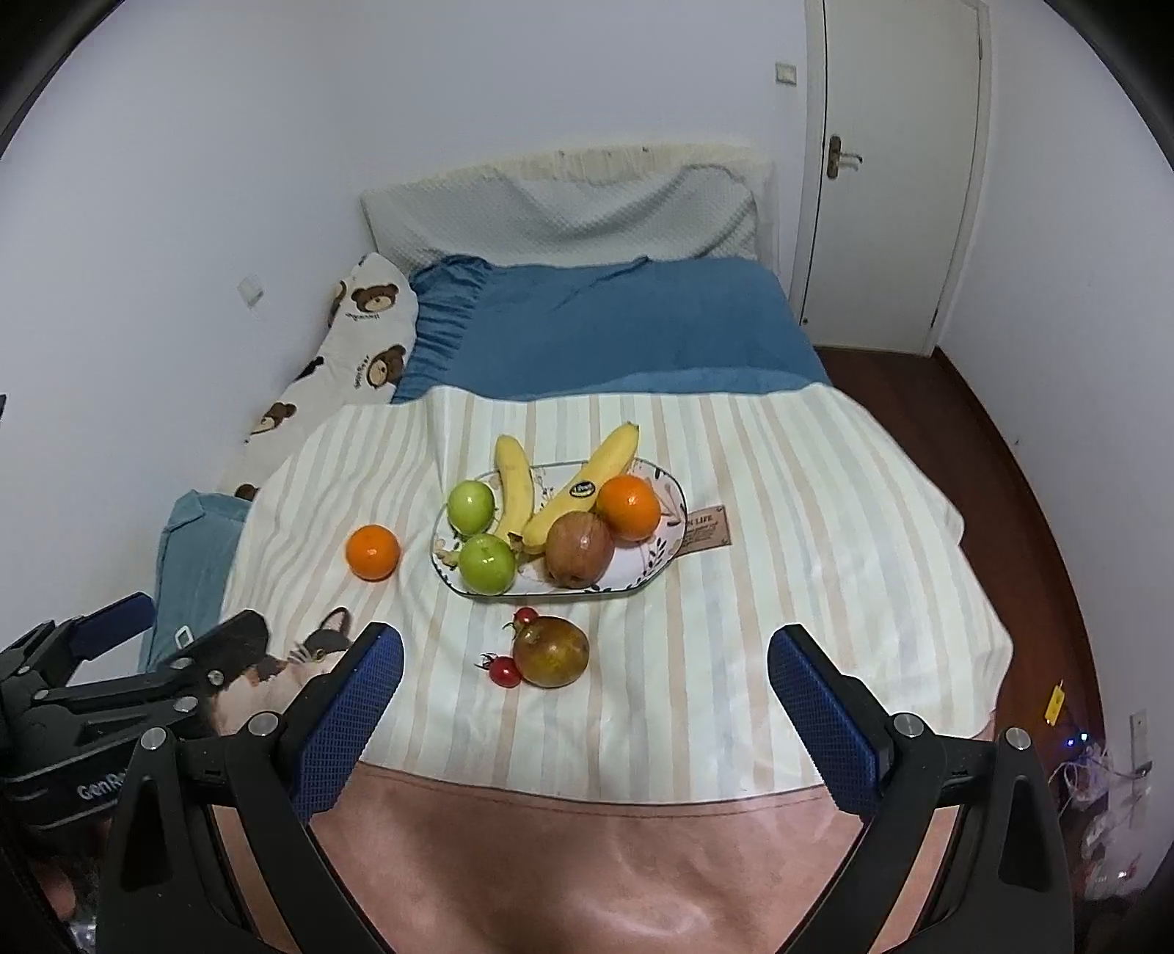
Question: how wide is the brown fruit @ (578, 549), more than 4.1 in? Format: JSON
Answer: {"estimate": false}

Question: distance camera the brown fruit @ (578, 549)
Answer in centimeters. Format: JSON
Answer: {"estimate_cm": 38.7}

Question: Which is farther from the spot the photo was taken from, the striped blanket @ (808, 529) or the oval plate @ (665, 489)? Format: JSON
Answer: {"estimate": "oval plate"}

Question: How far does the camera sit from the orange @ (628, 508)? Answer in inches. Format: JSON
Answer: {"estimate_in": 16.0}

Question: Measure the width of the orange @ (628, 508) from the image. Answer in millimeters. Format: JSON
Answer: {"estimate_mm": 53}

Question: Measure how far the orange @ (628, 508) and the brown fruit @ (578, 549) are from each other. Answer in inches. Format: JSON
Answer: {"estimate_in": 2.3}

